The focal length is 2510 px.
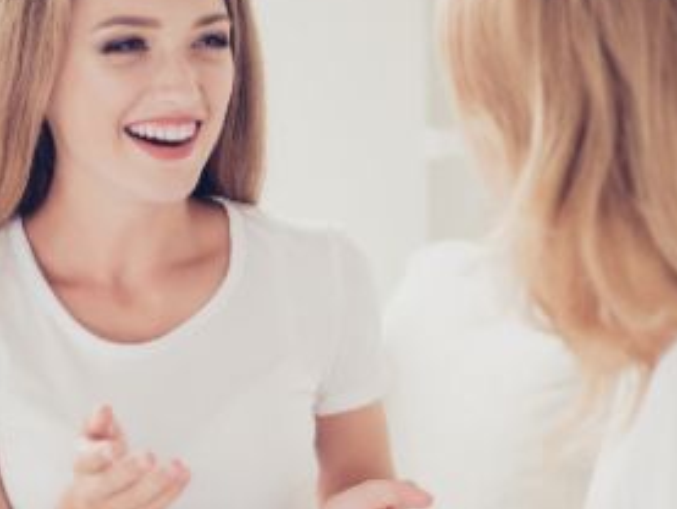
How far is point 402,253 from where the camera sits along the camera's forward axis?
3851mm

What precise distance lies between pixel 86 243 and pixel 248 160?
171mm

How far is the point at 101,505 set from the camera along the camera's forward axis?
5.62 feet

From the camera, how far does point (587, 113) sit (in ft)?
4.35

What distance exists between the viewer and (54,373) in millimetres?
1938

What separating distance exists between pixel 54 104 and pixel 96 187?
0.08 metres

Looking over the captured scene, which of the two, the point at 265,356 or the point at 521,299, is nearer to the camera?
the point at 521,299

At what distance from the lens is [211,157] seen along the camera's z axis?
2.10 metres

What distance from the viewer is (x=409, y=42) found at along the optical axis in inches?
151

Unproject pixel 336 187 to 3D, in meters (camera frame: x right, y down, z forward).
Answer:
(0.00, -0.10, 3.82)

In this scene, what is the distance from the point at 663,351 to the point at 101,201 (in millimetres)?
810

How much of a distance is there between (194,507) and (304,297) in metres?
0.21

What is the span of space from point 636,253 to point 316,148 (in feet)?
8.24

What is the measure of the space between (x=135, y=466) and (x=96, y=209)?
373 mm

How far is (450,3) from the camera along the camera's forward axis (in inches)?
55.1

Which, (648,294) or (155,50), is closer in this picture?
(648,294)

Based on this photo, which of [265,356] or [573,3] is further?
[265,356]

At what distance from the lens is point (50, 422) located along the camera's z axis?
192 cm

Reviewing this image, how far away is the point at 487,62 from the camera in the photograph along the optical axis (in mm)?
1373

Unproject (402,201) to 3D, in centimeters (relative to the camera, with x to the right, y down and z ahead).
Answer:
(10, -8, 385)

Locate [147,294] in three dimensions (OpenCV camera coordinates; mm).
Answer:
(-153, 32, 2014)
